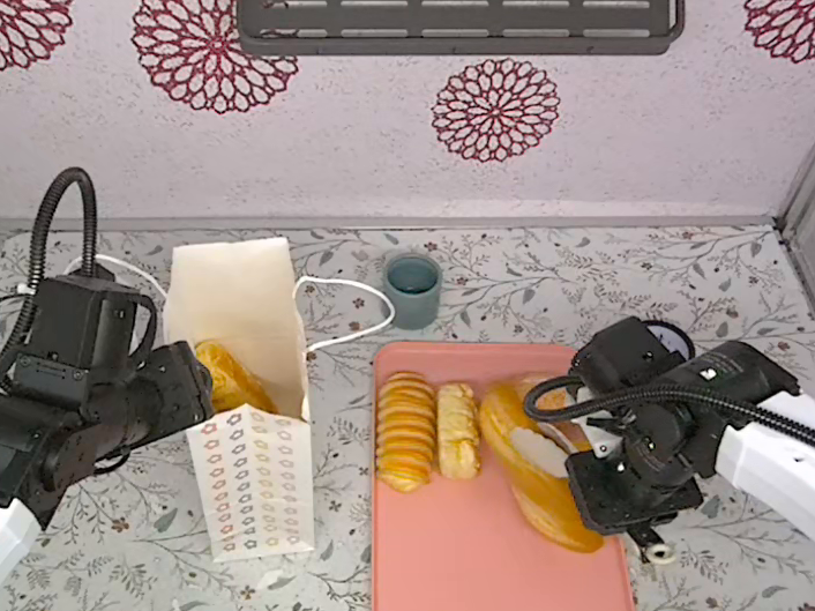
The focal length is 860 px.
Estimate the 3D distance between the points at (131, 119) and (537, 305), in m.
0.595
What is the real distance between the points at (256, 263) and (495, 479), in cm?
36.2
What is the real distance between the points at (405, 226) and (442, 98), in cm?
20.1
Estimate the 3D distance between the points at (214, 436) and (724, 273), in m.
0.792
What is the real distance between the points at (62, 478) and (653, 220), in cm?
100.0
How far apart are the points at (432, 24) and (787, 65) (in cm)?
48.7
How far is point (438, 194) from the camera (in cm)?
126.2
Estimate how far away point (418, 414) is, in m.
0.993
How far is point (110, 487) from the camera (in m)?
0.977
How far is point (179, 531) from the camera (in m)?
0.946
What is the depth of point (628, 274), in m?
1.190
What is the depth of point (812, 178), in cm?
119.8
